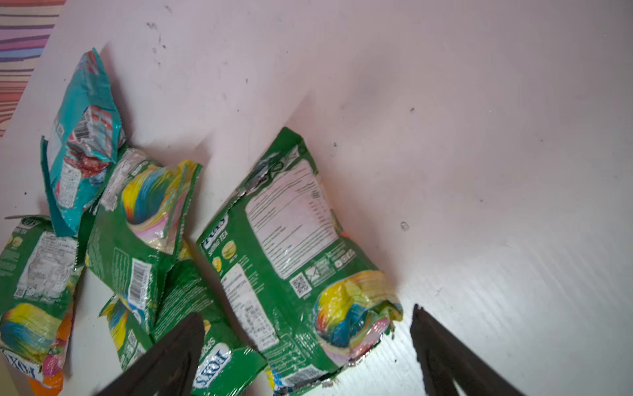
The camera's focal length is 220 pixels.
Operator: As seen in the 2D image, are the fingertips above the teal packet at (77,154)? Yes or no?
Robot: No
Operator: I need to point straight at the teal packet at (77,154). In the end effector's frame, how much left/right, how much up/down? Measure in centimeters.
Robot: Left by 22.0 cm / up by 2.5 cm
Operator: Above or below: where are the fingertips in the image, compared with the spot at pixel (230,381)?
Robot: Above
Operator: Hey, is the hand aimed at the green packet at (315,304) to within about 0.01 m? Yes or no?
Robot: No
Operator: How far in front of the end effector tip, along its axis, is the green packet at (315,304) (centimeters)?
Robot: About 3.4 cm
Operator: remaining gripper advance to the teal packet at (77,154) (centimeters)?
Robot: About 15.4 cm
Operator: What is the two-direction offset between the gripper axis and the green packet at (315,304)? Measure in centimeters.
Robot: Right by 0.9 cm / down by 3.1 cm
